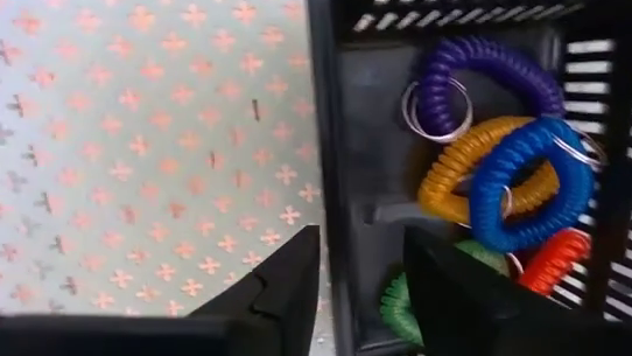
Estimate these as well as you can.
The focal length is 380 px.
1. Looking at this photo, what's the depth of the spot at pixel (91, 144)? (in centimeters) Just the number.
12.7
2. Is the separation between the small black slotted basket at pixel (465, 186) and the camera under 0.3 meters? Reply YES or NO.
YES
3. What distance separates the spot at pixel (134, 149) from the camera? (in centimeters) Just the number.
12.9
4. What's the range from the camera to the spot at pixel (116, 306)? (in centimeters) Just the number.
14.1
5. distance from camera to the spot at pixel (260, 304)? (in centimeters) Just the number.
6.2
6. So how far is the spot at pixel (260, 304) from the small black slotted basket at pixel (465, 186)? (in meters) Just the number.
0.096
